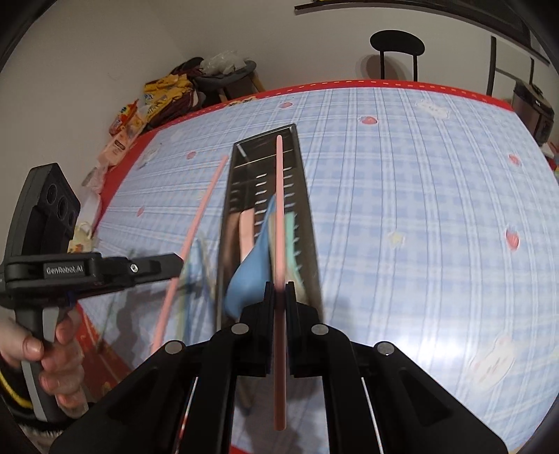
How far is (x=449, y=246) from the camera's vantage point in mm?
166

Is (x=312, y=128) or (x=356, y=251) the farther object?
(x=312, y=128)

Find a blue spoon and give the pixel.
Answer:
(250, 276)

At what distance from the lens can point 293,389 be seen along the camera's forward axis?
0.16 m

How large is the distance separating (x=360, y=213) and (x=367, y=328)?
11.9 centimetres

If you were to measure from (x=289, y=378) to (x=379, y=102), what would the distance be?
430 millimetres

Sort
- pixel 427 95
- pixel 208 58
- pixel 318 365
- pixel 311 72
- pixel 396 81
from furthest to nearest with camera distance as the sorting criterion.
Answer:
pixel 311 72 → pixel 208 58 → pixel 396 81 → pixel 427 95 → pixel 318 365

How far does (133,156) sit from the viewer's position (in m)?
0.60

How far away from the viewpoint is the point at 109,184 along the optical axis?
0.58 meters

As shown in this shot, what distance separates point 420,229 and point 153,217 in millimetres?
415

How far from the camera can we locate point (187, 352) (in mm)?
67

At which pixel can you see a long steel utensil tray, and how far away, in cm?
(303,182), 21.4 cm

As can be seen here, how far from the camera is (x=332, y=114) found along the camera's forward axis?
0.33 metres

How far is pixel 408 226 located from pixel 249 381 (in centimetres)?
22.2

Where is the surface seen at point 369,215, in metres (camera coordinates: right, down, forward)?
(0.097, -0.018, 0.215)

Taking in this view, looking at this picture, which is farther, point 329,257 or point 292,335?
point 329,257

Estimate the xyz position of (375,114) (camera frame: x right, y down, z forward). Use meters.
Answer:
(0.161, -0.195, 0.291)

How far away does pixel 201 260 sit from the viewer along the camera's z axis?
0.862ft

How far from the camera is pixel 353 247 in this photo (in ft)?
0.67
